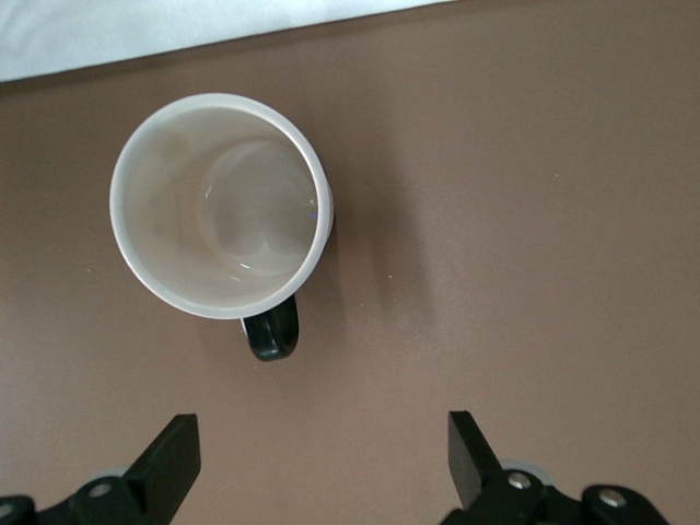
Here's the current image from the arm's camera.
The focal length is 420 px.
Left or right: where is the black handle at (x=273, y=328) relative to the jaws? Left
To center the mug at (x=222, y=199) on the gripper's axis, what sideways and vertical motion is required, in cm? 7.0 cm to the left and 8.8 cm up
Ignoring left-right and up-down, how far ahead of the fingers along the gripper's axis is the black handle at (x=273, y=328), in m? 0.050 m
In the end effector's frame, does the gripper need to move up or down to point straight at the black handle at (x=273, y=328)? Up
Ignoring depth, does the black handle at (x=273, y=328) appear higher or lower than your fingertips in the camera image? Higher
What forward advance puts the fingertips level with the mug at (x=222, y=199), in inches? 4.5 in
